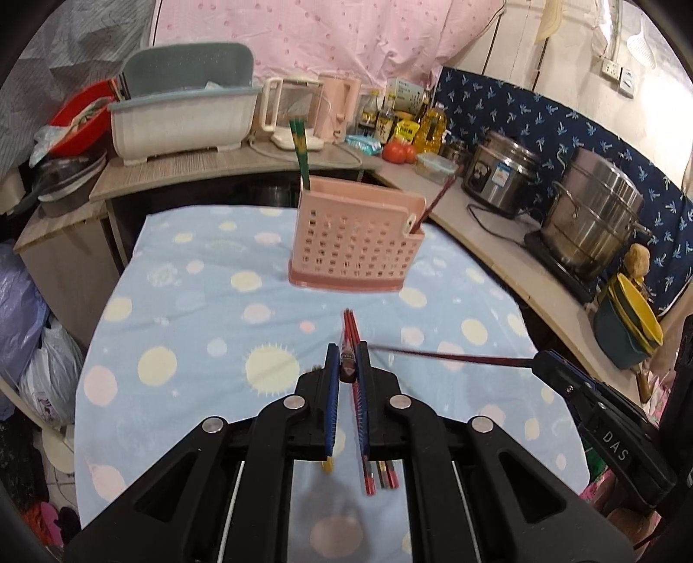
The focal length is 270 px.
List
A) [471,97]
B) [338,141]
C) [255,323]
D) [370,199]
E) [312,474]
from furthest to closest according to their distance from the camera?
[471,97] → [338,141] → [370,199] → [255,323] → [312,474]

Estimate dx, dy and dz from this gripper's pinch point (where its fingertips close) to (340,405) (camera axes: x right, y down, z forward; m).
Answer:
(-0.007, 0.100, 0.139)

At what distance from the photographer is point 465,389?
1.028ft

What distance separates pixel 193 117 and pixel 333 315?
567mm

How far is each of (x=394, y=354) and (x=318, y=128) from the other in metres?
0.774

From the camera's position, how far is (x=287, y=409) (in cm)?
7.5

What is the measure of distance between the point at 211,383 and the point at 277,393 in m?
0.074

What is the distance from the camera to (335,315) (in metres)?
0.363

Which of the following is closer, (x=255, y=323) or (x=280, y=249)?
(x=255, y=323)

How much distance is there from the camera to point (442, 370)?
12.95 inches

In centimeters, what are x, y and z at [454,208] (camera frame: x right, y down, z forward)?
(31.4, -21.5, 71.9)

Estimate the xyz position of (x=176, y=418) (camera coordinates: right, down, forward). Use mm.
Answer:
(-173, 139, 203)

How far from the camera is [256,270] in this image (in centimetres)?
39.2

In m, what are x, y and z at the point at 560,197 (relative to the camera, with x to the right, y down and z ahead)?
(0.589, -0.231, 0.534)

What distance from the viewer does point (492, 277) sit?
0.557m

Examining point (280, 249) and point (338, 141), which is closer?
point (280, 249)

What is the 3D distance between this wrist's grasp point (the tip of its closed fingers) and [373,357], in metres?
0.206

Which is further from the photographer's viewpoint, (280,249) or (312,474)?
(280,249)

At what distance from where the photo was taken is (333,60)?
0.761 metres

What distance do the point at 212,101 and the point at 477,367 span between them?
0.760m

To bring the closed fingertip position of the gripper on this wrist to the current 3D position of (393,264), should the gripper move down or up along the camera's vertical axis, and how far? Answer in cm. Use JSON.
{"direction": "up", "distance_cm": 6.0}

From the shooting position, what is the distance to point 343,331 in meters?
0.347

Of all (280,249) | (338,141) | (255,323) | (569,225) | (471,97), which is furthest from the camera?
(471,97)

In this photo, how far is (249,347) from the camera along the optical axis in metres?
0.292

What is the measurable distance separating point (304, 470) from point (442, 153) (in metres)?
1.192

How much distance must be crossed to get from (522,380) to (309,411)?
41.2 cm

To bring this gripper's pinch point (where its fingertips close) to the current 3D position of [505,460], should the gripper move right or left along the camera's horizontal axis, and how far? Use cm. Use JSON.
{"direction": "right", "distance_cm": 4.5}
